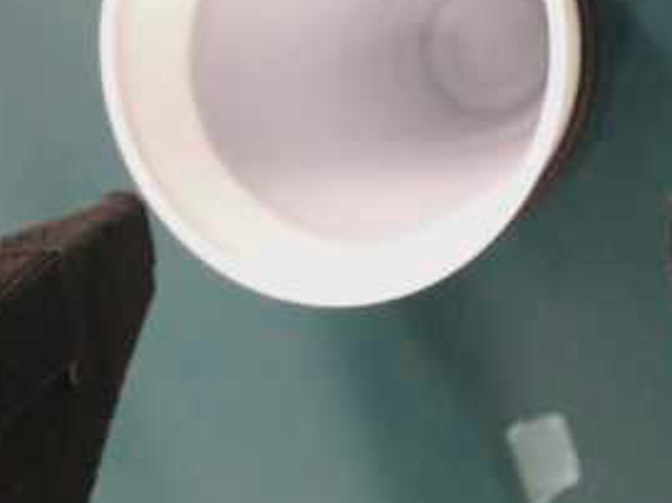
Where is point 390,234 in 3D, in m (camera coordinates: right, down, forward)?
(0.009, -0.003, 0.279)

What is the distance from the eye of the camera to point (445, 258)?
0.813 ft

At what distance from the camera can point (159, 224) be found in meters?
0.349

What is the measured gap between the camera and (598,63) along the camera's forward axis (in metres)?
0.323

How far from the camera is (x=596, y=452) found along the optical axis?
0.334 metres

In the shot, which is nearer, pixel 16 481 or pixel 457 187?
pixel 16 481

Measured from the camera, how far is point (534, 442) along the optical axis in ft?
1.103

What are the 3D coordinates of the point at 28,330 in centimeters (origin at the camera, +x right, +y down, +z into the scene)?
(-2.4, 0.6, 12.7)

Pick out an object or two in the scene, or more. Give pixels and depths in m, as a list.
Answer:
- cup [338, 45]: 0.305 m

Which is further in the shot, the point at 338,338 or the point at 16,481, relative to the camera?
the point at 338,338

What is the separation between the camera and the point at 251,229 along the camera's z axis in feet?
0.893

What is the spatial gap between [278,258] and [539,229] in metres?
0.085

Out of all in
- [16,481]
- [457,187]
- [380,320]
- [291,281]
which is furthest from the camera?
[380,320]

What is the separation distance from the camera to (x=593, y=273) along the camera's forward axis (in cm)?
33.1

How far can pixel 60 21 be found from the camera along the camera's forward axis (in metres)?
0.352

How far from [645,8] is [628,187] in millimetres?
37

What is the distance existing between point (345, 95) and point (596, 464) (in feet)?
0.311

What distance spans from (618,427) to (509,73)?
0.253ft
